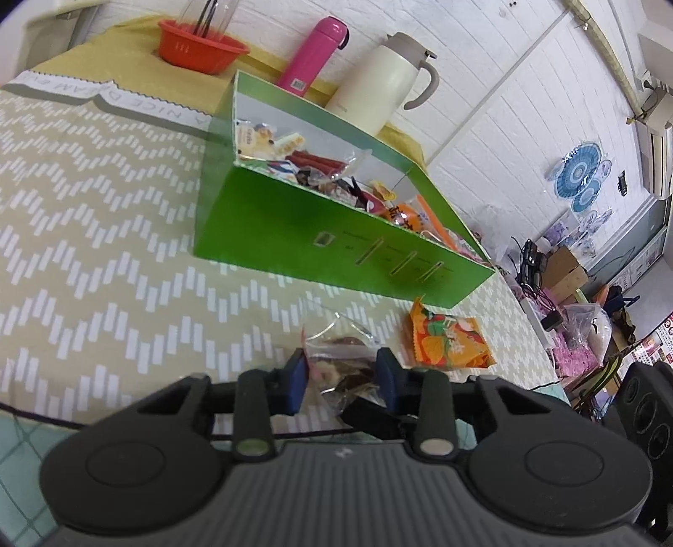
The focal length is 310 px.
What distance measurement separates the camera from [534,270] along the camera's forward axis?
1.171 m

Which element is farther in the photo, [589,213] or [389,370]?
[589,213]

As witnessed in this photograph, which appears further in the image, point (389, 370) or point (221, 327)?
point (221, 327)

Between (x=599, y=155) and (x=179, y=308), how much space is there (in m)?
1.585

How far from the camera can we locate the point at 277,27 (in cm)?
47.8

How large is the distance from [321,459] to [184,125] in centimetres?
32.7

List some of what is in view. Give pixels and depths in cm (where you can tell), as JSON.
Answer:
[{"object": "pink bottle", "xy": [311, 55], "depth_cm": 49.1}, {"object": "orange snack packet", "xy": [446, 341], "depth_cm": 25.6}, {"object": "clear-wrapped dark snack", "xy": [341, 366]}, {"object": "green box", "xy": [320, 236], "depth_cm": 19.3}, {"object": "red basket", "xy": [202, 46], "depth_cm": 34.2}, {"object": "cream thermos jug", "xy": [379, 84], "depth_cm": 54.3}]

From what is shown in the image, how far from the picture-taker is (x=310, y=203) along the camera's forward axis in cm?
17.0

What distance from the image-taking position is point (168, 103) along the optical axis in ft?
0.888

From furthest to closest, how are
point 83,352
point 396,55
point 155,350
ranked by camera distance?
point 396,55, point 155,350, point 83,352

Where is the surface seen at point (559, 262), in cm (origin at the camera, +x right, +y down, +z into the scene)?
(110.9, -9.2, 136.6)

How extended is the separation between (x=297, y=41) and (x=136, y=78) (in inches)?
15.25

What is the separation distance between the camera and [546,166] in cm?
97.6

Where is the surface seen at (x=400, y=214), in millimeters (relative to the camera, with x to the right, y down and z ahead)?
(45, -55, 257)

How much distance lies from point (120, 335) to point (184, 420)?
0.085 meters

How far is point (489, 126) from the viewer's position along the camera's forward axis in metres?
0.794

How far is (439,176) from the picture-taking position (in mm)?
909

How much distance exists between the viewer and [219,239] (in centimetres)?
17.1
